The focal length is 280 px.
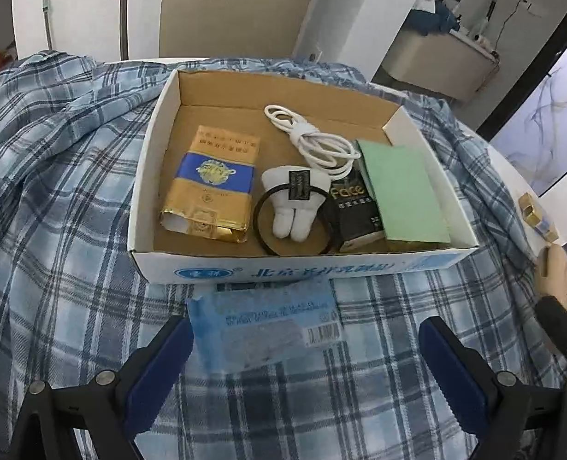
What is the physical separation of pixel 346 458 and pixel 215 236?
0.160m

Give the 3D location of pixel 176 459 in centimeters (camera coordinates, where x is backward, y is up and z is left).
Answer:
(-10.5, -12.0, 6.0)

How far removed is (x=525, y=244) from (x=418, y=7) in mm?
1289

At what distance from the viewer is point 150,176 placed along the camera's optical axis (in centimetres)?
16.1

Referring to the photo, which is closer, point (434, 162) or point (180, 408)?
point (180, 408)

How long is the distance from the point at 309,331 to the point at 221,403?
64mm

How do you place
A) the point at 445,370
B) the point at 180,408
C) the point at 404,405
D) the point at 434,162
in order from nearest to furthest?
the point at 445,370 < the point at 180,408 < the point at 404,405 < the point at 434,162

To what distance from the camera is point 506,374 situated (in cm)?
5.7

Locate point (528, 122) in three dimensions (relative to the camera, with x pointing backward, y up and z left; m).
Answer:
(-1.219, 0.721, -1.557)

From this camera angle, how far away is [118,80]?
24.0 centimetres

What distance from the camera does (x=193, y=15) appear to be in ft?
2.392

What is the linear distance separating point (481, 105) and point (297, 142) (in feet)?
6.762

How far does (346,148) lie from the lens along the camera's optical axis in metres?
0.204

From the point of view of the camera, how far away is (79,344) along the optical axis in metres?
0.123

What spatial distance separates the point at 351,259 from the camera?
154mm

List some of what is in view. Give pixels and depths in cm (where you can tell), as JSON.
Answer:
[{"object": "white cable", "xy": [311, 138]}, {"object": "blue tissue pack", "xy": [265, 327]}, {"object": "black band", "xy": [260, 226]}, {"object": "white plush tooth", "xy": [290, 207], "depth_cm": 18.8}, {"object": "blue plaid cloth", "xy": [53, 212]}, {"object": "gold packet", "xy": [209, 184], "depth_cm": 17.7}]

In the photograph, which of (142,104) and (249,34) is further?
(249,34)

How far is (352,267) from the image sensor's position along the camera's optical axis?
0.168 m
